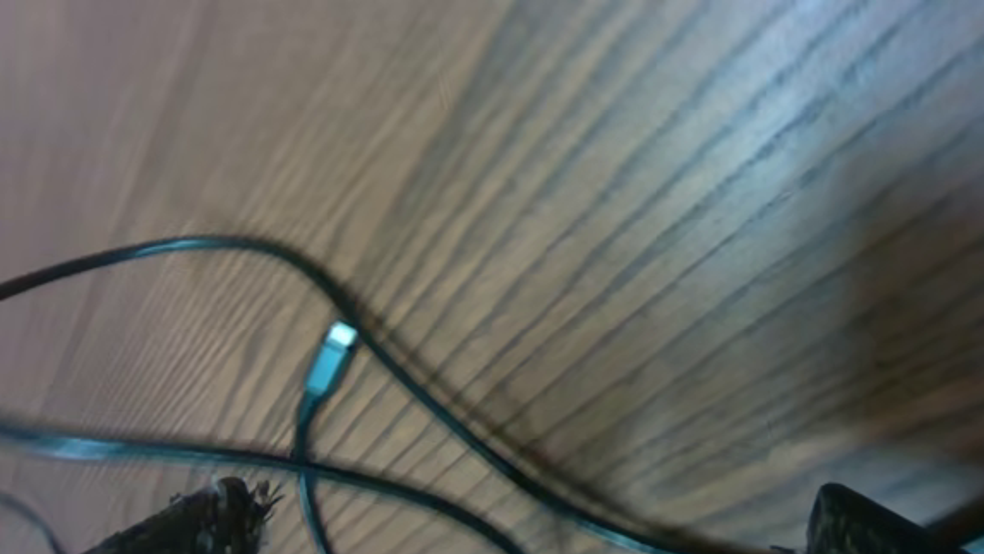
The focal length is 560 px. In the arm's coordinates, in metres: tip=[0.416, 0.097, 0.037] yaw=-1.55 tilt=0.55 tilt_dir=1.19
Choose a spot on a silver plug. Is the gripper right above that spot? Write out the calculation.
Silver plug: at (333, 359)
Where the gripper would land: (638, 412)
Gap right in the picture ≈ -0.105 m
Gap up in the picture ≈ -0.003 m
Picture right, in the arm's axes = (cos(yaw), sin(yaw)) = (cos(-1.55), sin(-1.55)) = (0.021, -1.000)
Picture up, in the arm's axes = (-sin(yaw), cos(yaw)) = (1.000, 0.021)
Move = gap right · picture right + gap up · picture up = -0.105 · (0.021, -1.000) + (-0.003) · (1.000, 0.021) = (-0.005, 0.105) m
Goal = tip + move = (0.416, 0.097) + (-0.005, 0.105) = (0.411, 0.202) m
Length of the move = √((-0.005)² + 0.105²) = 0.105 m
Lined up (within 0.02 m)? 0.105 ≥ 0.02, so no
